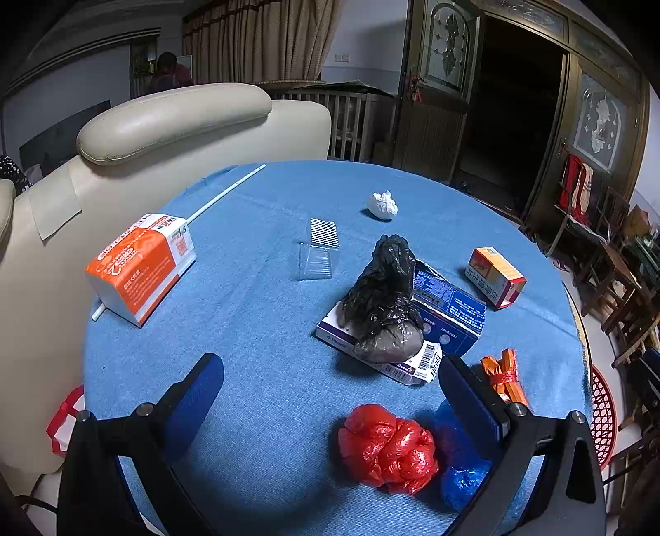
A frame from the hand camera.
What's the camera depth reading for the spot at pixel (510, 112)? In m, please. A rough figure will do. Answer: 2.12 metres.
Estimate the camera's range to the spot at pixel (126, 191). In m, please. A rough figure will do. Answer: 0.37 metres.
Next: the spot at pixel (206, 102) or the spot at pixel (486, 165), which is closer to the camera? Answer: The spot at pixel (206, 102).
